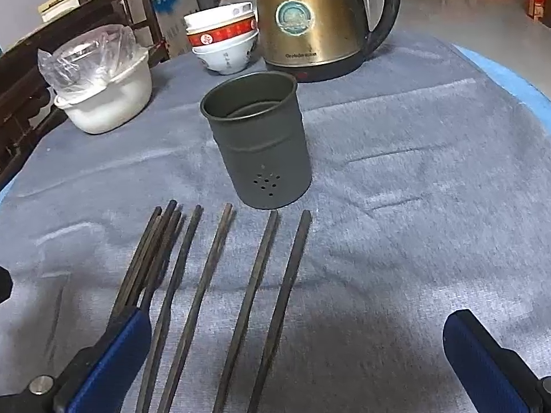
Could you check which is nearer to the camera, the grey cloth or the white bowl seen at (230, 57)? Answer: Closer: the grey cloth
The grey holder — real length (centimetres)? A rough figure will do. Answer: My estimate is 12 centimetres.
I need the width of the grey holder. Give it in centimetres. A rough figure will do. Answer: I'd estimate 7 centimetres.
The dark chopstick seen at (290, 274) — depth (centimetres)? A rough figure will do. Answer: I'd estimate 26 centimetres.
